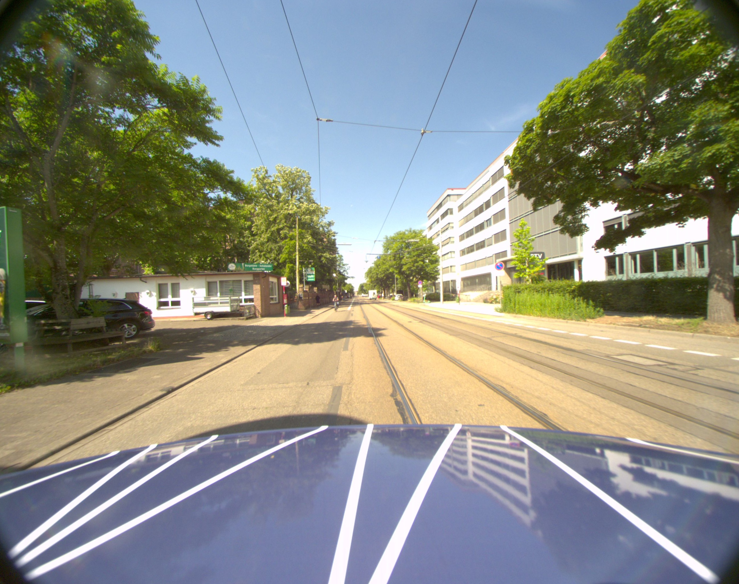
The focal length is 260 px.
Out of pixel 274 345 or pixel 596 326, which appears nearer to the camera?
pixel 274 345

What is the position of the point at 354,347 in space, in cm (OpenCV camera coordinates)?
(-52, 168, 828)

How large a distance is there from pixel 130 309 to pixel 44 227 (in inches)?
170

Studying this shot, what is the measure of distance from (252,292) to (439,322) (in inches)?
547

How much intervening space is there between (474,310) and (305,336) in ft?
46.8

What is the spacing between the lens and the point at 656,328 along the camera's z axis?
8614 mm

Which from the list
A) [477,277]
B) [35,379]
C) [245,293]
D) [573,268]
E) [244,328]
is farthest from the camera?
[477,277]

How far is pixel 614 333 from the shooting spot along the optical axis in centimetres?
936

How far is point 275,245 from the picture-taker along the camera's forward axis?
129 ft

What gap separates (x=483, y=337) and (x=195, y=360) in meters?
8.97

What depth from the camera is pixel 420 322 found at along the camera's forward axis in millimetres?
14352

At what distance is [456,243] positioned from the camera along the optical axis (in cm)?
5552

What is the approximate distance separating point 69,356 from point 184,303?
43.8ft

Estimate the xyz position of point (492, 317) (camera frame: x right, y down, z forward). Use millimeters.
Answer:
(7474, 1380, 16009)

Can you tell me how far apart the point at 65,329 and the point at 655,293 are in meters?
22.6

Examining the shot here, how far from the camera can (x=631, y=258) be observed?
20.9m

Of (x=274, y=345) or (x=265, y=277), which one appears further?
(x=265, y=277)

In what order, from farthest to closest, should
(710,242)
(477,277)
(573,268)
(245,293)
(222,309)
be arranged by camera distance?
(477,277) → (573,268) → (245,293) → (222,309) → (710,242)

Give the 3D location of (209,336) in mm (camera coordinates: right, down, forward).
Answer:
(-7215, 1826, 11566)

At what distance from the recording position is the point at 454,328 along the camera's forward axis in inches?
452

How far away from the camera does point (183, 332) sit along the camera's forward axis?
42.8 feet

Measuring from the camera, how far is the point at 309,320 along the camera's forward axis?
1805 cm
